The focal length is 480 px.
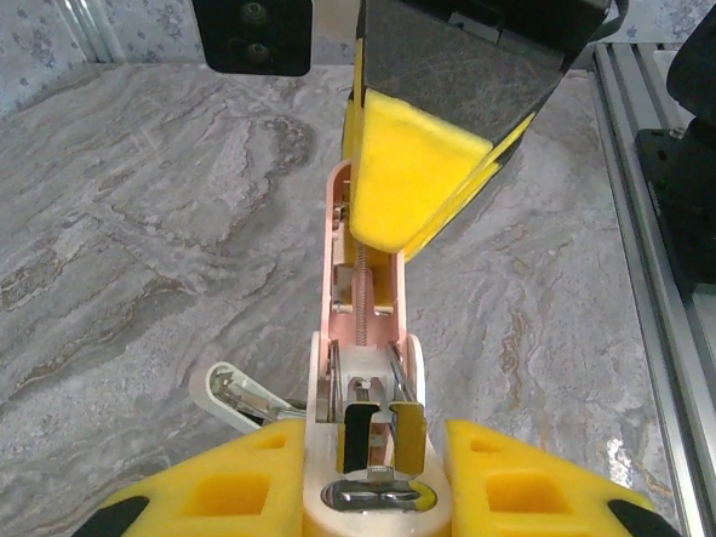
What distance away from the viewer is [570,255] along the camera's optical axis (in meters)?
0.36

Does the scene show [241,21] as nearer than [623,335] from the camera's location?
Yes

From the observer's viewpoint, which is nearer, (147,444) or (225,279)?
(147,444)

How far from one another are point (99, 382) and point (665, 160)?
1.631ft

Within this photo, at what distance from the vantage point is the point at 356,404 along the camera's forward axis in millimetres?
89

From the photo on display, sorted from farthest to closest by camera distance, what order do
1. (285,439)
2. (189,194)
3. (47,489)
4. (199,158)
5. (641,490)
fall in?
1. (199,158)
2. (189,194)
3. (47,489)
4. (641,490)
5. (285,439)

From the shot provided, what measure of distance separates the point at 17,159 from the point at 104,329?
314mm

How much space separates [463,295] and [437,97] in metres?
0.25

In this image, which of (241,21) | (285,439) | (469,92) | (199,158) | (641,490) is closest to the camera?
(285,439)

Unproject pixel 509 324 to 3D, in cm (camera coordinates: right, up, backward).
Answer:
(10.5, -3.9, -32.6)

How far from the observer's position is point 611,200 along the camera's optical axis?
0.40m

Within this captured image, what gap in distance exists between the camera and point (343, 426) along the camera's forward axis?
0.09 meters

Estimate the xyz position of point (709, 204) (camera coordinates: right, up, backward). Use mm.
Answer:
(271, 50, -356)

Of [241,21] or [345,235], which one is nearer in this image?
[345,235]

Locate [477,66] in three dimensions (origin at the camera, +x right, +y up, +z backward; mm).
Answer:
(31, 51, -120)

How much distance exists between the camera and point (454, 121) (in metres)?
0.11

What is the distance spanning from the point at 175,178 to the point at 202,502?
1.515ft

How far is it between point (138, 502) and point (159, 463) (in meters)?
0.25

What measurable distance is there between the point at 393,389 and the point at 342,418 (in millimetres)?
16

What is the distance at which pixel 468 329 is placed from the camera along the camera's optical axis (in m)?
0.33

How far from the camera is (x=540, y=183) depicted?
0.42m

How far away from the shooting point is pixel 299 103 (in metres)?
0.56

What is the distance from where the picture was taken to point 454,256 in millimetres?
374
